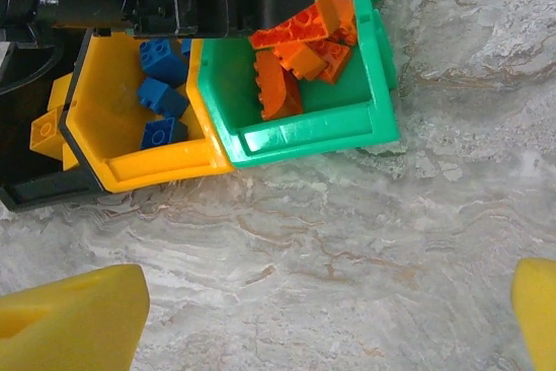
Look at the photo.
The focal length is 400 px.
Ignoring left-right and up-down, how far ahead of the fingers along the gripper's axis is the blue brick at [156, 95]?
Answer:
about 25.5 cm
Is it the yellow-orange bin at [106, 120] or the green bin at [347, 115] that's closer to the gripper fingers?
Answer:
the green bin
